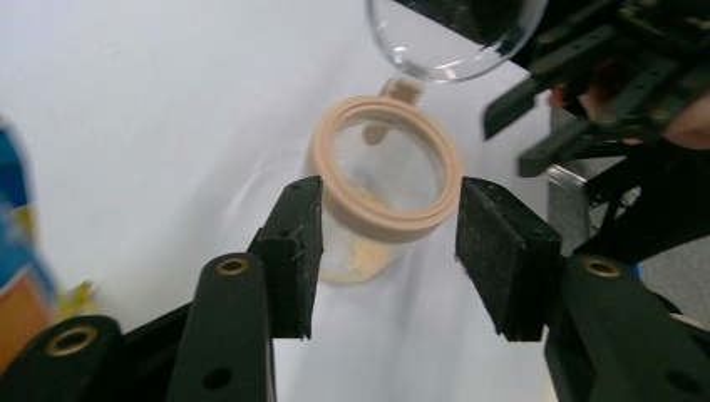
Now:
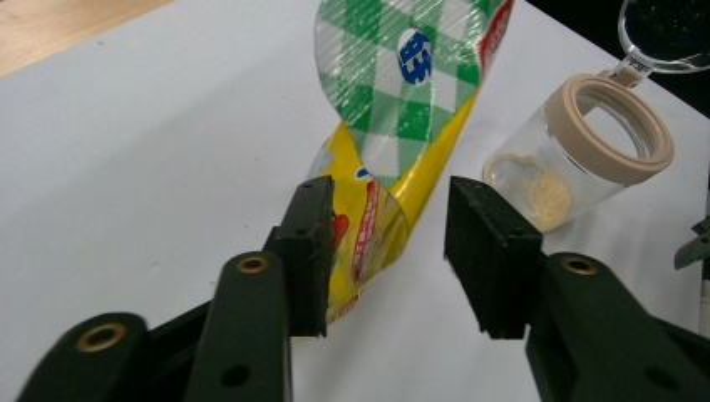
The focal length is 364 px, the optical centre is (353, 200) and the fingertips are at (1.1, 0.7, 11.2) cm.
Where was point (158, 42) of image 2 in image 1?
out of view
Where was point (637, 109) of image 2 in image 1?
[426, 131]
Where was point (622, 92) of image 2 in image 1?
[405, 114]
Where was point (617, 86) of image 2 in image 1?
[399, 106]
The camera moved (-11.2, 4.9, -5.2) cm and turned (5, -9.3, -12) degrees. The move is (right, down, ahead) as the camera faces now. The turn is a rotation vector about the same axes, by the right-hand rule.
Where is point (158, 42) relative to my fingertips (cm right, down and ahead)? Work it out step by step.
In image 1: out of view, so can't triangulate
Depth ≈ 27.9 cm
Right of the camera ≈ -15.1 cm
Down from the camera ≈ -12.2 cm
From the fingertips = (right, down, depth) - fingertips = (-15.1, -12.2, 27.9) - (1.1, 0.7, 11.2) = (-16.2, -12.9, 16.7) cm
If I closed now, would that point be between the fingertips? no
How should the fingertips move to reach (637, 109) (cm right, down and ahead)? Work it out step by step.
In image 1: (426, 131)
Lens distortion: small
With the camera's turn undone = (426, 131) rotated by (-5, 9.3, 12) degrees = (499, 184)
Parallax in x = 499 - 637 = -138 px
Pixels from centre = 499 - 353 = 146 px
Depth = (focal length · move right - pixels from centre · move ahead) / parallax = (364 · (-11.2) - 146 · (-5.2)) / (-138) = (-4076.8 - (-759.2)) / (-138) = -3317.6 / (-138) = 24.0 cm
Right of the camera ≈ 18.9 cm
Down from the camera ≈ -6.1 cm
From the fingertips = (right, down, depth) - fingertips = (18.9, -6.1, 24.0) - (1.1, 0.7, 11.2) = (17.8, -6.8, 12.8) cm
If I closed now, would that point be between the fingertips? no
